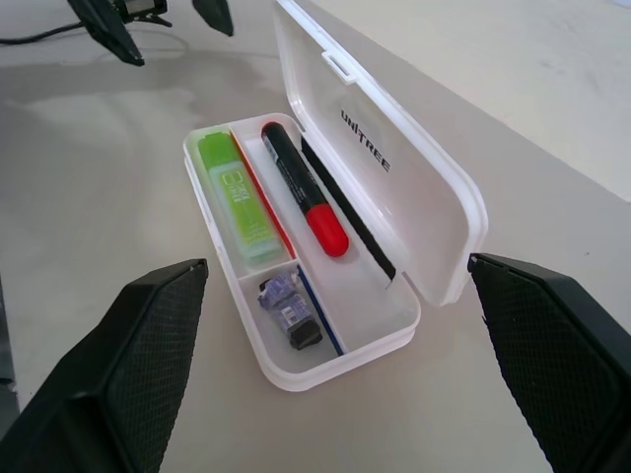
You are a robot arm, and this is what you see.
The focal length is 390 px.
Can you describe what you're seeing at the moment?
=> I see an open white plastic case on a pale surface, holding a black marker with a red cap, a green item and a small purple and black item, with dark gripper fingers at the edges of my view.
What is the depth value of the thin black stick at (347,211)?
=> 23.6 centimeters
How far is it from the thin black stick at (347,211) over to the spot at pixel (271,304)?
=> 7.4 centimeters
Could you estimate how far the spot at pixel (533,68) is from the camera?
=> 42.6 centimeters
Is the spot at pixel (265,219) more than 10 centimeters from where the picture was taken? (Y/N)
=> Y
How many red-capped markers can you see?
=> Just one.
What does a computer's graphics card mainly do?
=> It processes and produces the images shown on the screen.
